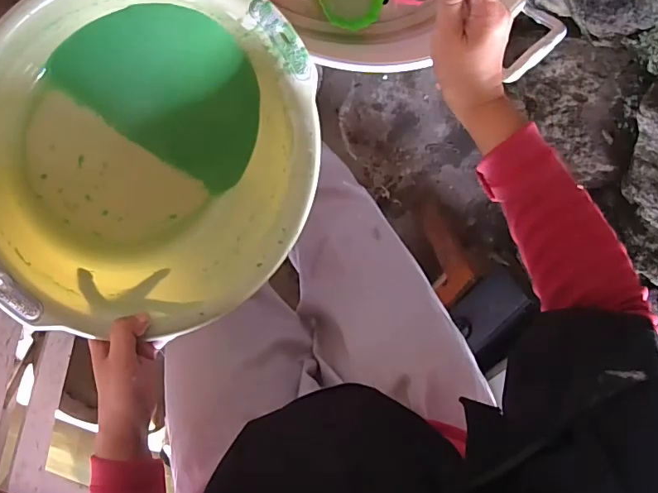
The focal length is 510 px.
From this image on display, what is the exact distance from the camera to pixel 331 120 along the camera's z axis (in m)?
1.08

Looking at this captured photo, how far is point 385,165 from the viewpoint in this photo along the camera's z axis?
3.782ft

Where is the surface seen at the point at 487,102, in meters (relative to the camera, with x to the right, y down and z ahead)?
(0.121, -0.106, 0.362)

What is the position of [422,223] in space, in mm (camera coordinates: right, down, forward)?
(219, -53, 1174)

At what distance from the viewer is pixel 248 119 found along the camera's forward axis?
481mm

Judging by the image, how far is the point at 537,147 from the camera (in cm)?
36.3

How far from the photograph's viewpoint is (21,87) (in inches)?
14.88

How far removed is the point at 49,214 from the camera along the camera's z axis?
429 millimetres

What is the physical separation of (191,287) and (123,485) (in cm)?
18.7

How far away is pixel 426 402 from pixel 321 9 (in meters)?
0.41

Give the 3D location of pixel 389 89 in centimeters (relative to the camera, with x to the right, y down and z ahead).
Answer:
(13.5, -32.9, 104.7)

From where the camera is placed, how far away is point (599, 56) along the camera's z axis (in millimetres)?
714

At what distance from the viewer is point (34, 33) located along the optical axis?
34.0cm

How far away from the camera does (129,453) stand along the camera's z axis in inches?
14.62
